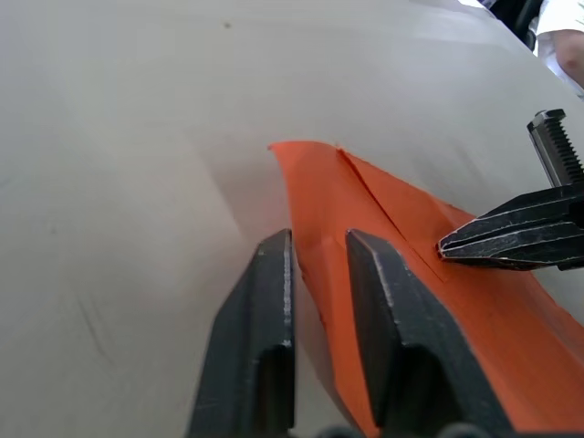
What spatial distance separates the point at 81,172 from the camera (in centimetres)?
11.8

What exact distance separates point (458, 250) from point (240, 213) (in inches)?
3.86

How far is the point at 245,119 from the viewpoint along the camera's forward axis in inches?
6.51

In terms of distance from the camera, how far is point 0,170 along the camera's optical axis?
107 mm

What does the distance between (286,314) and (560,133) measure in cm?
20.5

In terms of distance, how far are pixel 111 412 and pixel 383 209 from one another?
0.406 feet

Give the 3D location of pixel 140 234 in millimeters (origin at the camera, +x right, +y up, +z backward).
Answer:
(-48, -5, -115)

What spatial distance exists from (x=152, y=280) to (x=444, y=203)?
0.506 feet

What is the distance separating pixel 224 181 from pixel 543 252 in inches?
5.33

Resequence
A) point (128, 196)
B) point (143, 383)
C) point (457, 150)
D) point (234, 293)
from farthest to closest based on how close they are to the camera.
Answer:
point (457, 150) → point (128, 196) → point (143, 383) → point (234, 293)

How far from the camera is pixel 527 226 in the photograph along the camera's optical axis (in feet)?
0.505

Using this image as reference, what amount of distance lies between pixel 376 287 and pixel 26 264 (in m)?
0.093

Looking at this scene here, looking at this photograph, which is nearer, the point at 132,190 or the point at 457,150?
the point at 132,190

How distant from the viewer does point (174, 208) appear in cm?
12.5

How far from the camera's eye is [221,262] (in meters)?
0.120

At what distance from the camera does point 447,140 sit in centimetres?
24.7

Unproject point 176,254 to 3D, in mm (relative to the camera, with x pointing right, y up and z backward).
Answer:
(-37, -11, -116)

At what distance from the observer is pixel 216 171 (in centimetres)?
14.2

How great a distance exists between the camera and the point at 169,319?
103 millimetres

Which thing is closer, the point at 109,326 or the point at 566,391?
the point at 109,326

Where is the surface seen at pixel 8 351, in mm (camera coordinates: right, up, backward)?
(-68, -32, -85)

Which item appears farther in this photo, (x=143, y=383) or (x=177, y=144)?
(x=177, y=144)

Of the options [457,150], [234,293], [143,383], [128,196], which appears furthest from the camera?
[457,150]
